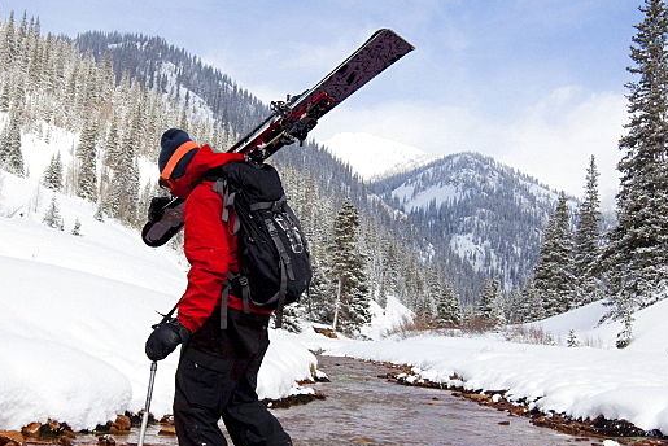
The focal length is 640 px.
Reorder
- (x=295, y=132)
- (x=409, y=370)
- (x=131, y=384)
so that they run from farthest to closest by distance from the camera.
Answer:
(x=409, y=370) → (x=131, y=384) → (x=295, y=132)

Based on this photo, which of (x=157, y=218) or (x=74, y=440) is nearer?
(x=157, y=218)

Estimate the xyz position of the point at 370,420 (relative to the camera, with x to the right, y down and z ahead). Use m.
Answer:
(0.63, 3.38, 10.58)

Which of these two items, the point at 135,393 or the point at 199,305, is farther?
the point at 135,393

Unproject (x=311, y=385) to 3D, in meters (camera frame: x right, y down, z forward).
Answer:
(-0.51, 3.93, 15.02)

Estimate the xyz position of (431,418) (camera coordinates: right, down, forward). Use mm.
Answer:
(1808, 3621, 11423)

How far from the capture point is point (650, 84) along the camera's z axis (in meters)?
29.2

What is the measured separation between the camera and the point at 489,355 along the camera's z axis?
2149 cm

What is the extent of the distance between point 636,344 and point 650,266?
7.77 meters

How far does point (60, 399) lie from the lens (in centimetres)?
742

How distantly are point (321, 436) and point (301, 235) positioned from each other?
17.4 ft

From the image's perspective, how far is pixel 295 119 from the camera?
5399 millimetres

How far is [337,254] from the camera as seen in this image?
186 ft

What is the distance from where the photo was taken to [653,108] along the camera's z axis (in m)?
28.4

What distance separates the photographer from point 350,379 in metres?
19.4

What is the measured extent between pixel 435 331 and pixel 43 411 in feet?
128

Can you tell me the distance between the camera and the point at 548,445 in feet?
28.7

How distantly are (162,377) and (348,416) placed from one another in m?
3.24

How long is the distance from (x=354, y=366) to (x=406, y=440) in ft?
60.8

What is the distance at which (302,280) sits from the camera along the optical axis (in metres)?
4.00

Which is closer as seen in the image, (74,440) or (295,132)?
(295,132)

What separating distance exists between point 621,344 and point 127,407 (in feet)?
62.3

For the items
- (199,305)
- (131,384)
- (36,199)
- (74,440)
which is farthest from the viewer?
(36,199)
